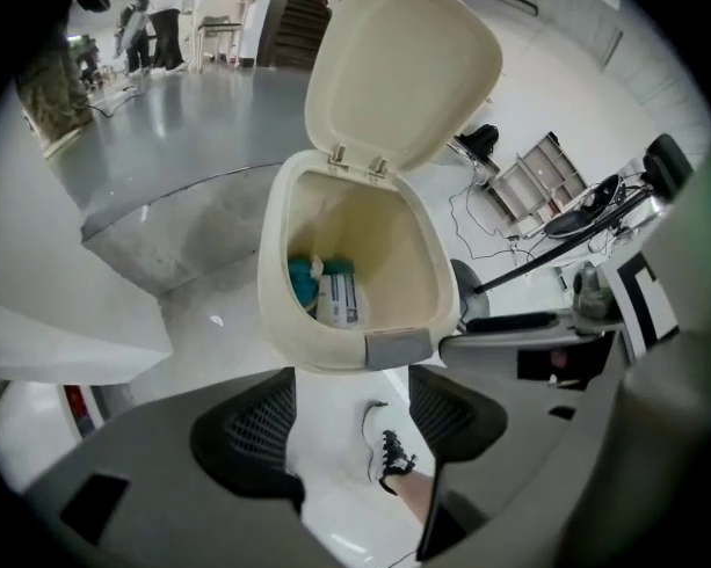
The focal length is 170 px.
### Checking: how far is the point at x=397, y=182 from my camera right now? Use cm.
Estimated at 25.6 centimetres.

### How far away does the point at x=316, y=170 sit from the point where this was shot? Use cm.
It's 20.7 centimetres away.

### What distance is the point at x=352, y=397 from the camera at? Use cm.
46.8 centimetres or so.

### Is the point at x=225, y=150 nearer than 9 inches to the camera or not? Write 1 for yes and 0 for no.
0

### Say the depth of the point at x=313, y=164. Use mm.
The depth is 203 millimetres.

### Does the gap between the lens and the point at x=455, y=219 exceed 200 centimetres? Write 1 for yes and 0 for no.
0

